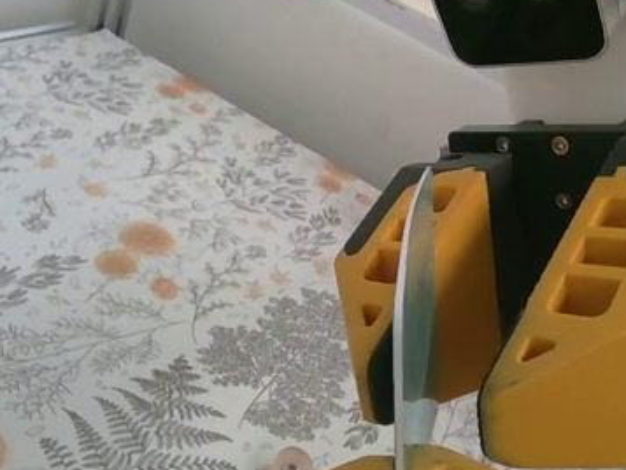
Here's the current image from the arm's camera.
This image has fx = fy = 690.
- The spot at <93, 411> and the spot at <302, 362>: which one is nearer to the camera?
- The spot at <93, 411>.
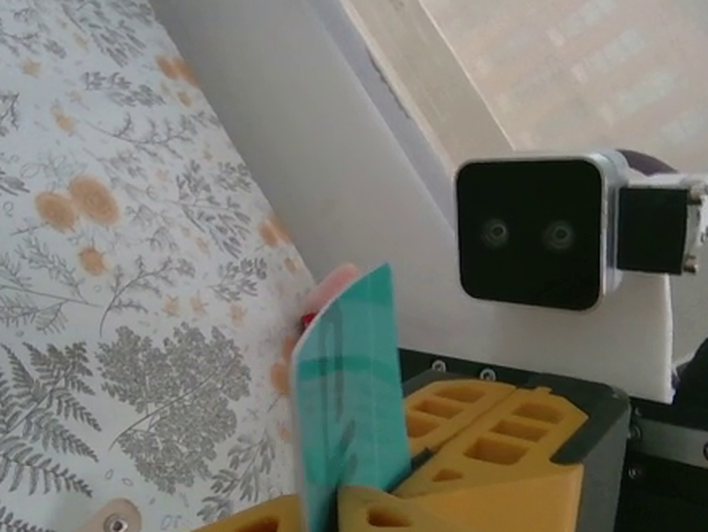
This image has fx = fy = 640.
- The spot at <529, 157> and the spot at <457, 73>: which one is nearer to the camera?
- The spot at <529, 157>.
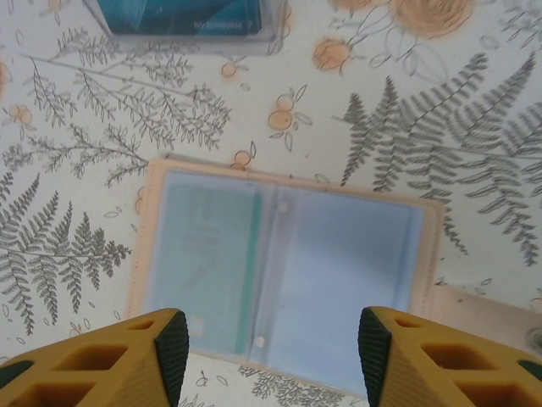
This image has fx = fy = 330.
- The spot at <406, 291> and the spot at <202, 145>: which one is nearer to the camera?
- The spot at <406, 291>.
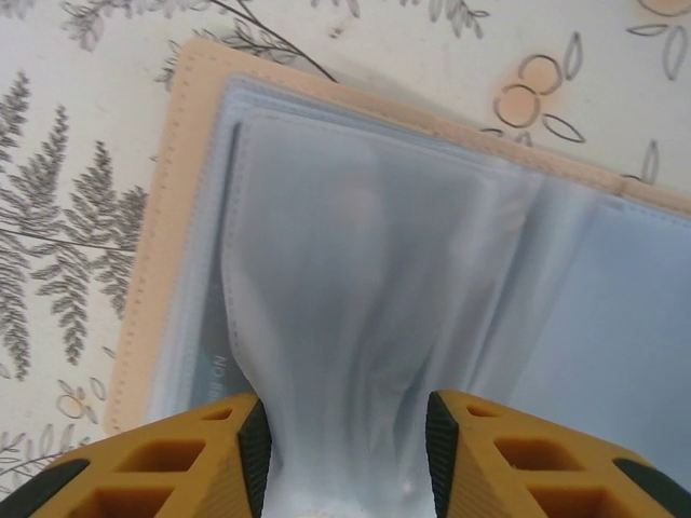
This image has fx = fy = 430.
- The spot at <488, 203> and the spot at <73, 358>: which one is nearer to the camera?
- The spot at <488, 203>.
